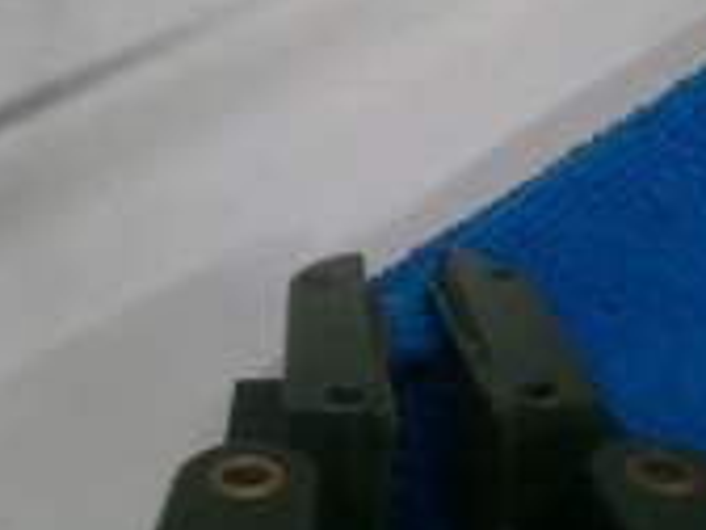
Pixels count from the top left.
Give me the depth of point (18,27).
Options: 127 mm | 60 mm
127 mm
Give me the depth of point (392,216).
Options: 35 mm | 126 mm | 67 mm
126 mm
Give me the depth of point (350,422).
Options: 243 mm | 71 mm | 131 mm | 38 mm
71 mm
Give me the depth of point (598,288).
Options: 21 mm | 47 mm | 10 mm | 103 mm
103 mm
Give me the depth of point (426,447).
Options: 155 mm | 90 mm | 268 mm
90 mm
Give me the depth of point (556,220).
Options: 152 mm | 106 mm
106 mm
